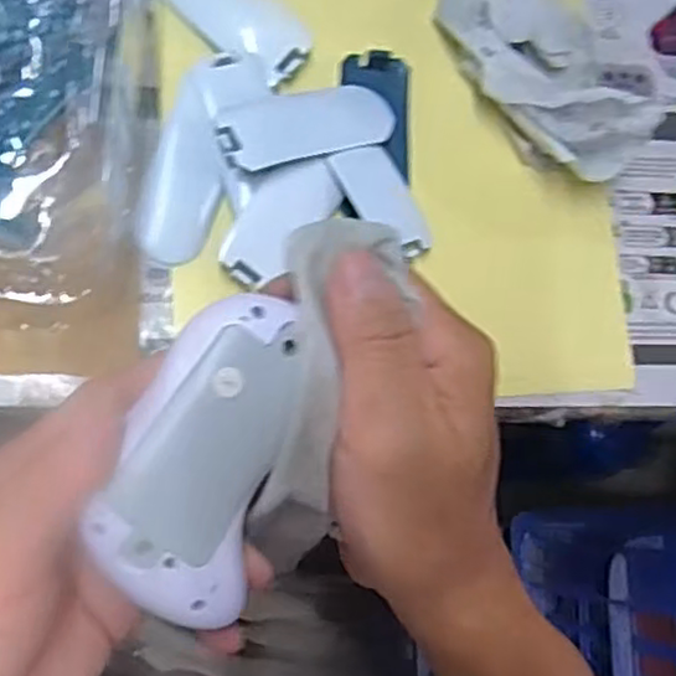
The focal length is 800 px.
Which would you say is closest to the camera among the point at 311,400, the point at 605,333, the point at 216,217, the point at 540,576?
the point at 311,400

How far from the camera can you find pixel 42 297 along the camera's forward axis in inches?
12.46

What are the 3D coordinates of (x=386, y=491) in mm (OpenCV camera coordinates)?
(15, 50, 256)

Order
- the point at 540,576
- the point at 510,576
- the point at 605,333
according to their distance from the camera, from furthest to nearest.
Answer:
1. the point at 540,576
2. the point at 605,333
3. the point at 510,576

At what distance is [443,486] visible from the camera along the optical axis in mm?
257

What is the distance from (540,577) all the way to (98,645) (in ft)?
1.66

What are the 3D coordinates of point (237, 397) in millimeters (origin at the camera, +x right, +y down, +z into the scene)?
(-32, 19, 251)

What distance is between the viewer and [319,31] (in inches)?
15.05

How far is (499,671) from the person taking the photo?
0.28 meters

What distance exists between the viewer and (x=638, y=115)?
37.3cm

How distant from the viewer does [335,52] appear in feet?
1.26

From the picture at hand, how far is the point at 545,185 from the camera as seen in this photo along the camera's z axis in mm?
397

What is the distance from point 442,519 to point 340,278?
8.5cm

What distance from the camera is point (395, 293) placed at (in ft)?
0.89

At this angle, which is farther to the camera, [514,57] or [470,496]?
[514,57]

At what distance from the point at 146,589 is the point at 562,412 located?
0.22 m

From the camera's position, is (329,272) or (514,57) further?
(514,57)

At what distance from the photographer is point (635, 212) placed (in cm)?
41.1

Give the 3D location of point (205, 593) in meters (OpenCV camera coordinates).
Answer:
(-0.043, 0.084, 0.250)

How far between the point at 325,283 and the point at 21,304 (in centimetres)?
13.2

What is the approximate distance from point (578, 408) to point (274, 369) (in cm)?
18.4

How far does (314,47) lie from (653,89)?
0.17 meters

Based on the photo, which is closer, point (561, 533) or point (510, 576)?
point (510, 576)
